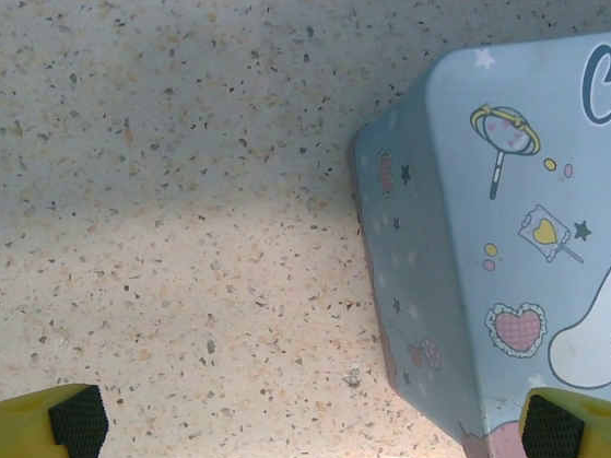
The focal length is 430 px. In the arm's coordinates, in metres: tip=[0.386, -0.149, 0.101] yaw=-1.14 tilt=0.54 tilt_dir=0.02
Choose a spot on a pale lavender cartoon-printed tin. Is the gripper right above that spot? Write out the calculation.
Pale lavender cartoon-printed tin: at (504, 181)
Where the gripper would land: (261, 336)
Offset right in the image ≈ 0.058 m
Offset up in the image ≈ 0.055 m
Image right, in the arm's axes = (cos(yaw), sin(yaw)) = (cos(-1.14), sin(-1.14)) = (0.418, -0.909)
Image up, in the arm's axes = (-sin(yaw), cos(yaw)) = (0.909, 0.418)
Move = offset right × image right + offset up × image up = 0.058 × (0.418, -0.909) + 0.055 × (0.909, 0.418) = (0.074, -0.030) m
Goal = tip + move = (0.386, -0.149) + (0.074, -0.030) = (0.460, -0.179) m
Distance to move = √(0.074² + (-0.030)²) = 0.080 m
Lined up (within 0.02 m)? 0.080 ≥ 0.02, so no
